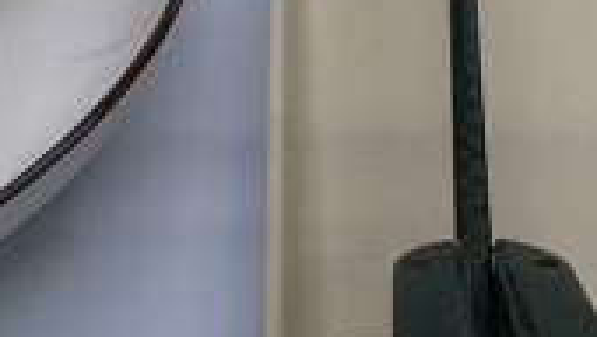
depth reading for the plate at 5,107 - 152 millimetres.
the tray at 282,194/the spot at 363,22 closer to camera - The tray at 282,194.
camera-to-spot at 142,254 distance - 137 millimetres.
